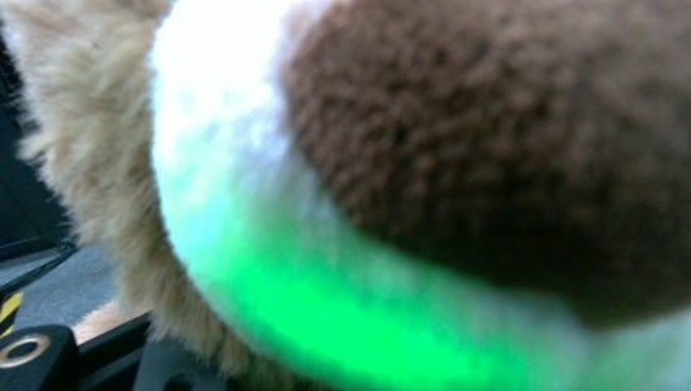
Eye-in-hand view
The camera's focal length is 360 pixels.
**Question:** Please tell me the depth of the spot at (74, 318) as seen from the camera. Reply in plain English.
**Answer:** Along the camera's viewing axis, the spot at (74, 318) is 123 cm out.

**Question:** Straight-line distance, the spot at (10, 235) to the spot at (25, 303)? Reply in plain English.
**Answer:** Measured point to point, the spot at (10, 235) and the spot at (25, 303) are 28 cm apart.

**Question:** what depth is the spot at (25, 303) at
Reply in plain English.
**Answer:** The distance between the camera and the spot at (25, 303) comes out to 127 cm.

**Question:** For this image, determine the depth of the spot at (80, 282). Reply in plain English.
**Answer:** The photo places the spot at (80, 282) at a depth of 135 cm.

